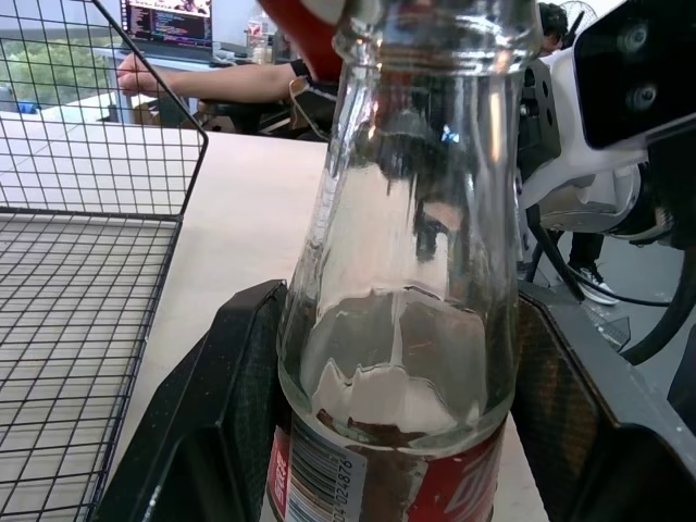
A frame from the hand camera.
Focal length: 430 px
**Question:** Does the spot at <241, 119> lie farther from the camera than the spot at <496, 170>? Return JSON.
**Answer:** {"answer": true}

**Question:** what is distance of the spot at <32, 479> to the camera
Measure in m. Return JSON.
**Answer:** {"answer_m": 0.16}

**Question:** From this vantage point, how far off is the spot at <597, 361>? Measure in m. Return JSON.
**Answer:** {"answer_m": 0.06}

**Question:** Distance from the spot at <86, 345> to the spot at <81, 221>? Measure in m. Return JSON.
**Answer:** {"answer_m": 0.15}

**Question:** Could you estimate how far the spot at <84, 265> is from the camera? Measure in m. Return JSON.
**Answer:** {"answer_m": 0.28}

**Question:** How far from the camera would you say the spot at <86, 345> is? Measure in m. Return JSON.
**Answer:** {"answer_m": 0.22}

